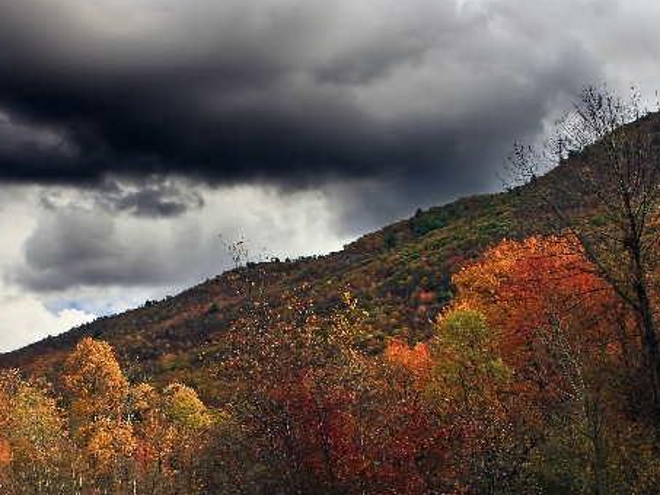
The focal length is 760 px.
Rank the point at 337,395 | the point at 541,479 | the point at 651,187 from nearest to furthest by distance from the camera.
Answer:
the point at 337,395 → the point at 541,479 → the point at 651,187

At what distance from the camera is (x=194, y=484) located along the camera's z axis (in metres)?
38.1

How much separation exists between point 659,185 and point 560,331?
9.14 metres

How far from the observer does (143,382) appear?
5335 cm

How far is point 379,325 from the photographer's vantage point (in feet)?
192

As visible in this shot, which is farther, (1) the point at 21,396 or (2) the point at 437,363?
(1) the point at 21,396

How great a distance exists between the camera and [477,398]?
2107cm

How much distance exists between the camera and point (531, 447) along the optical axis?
59.6ft

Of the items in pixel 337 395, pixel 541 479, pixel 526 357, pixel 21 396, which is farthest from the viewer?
pixel 21 396

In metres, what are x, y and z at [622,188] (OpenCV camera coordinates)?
(8.73, -1.67, 24.53)

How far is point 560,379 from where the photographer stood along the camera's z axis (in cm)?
2117

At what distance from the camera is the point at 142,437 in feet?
191

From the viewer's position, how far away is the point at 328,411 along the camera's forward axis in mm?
11149

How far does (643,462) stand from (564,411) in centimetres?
229

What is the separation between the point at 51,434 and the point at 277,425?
31.3 metres

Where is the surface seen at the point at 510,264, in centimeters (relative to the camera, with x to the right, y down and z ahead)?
(837, 92, 3730)

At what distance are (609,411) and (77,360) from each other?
32.9 meters

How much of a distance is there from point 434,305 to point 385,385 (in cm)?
5042

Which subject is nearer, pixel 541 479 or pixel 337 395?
pixel 337 395

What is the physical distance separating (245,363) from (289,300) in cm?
143

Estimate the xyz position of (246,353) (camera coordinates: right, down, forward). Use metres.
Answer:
(-1.34, 1.70, 12.05)

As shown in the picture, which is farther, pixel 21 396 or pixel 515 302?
pixel 21 396

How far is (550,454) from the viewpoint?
801 inches
